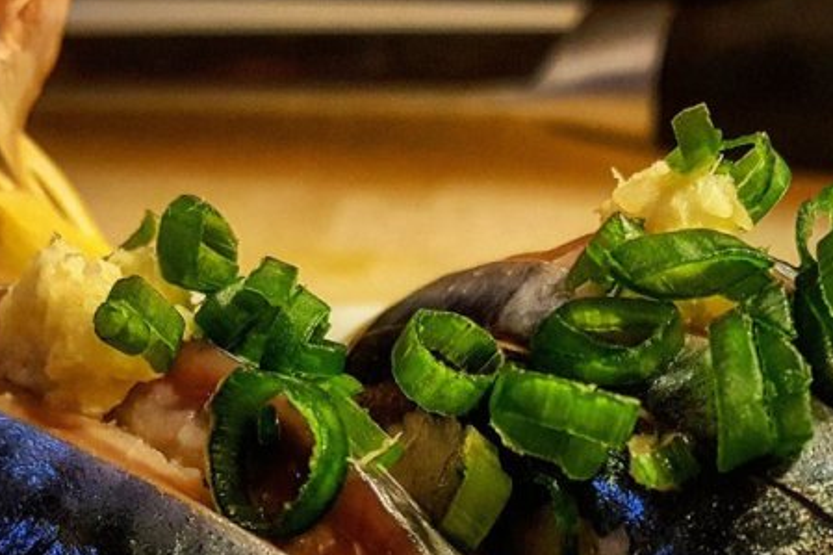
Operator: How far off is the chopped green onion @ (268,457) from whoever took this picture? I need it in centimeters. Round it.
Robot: 14 centimeters
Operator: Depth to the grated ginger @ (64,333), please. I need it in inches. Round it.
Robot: 6 inches
